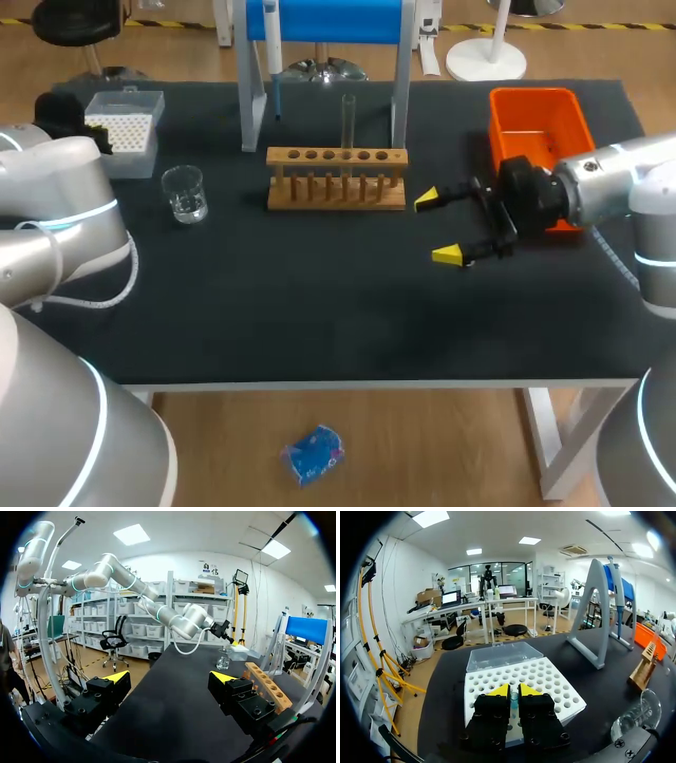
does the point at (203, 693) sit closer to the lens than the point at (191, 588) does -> yes
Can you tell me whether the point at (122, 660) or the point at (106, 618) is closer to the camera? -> the point at (122, 660)
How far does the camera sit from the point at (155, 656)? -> roughly 2.0 metres
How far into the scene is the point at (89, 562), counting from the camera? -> roughly 2.3 metres
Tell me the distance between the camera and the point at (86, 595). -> roughly 2.4 metres
